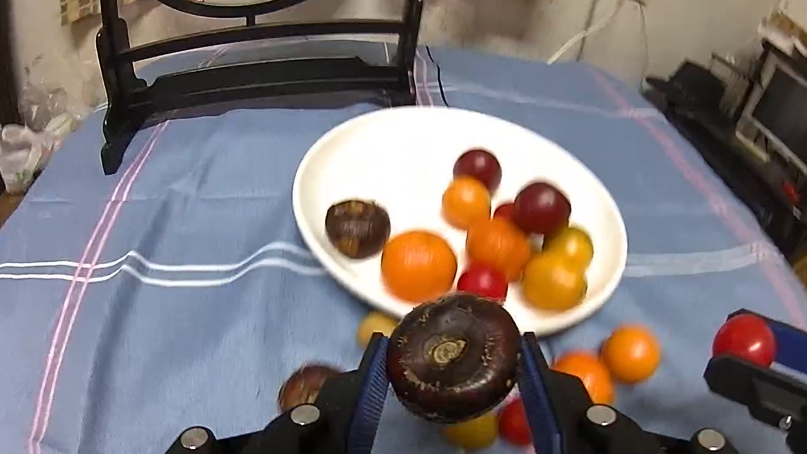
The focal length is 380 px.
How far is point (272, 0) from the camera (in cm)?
28.4
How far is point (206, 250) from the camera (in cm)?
23.4
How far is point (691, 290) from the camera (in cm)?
29.4
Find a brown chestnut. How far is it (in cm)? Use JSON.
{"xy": [451, 363], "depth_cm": 10.5}
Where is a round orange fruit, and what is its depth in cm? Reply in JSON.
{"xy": [417, 260], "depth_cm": 21.0}
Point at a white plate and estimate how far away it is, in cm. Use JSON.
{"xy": [390, 157], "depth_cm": 32.7}
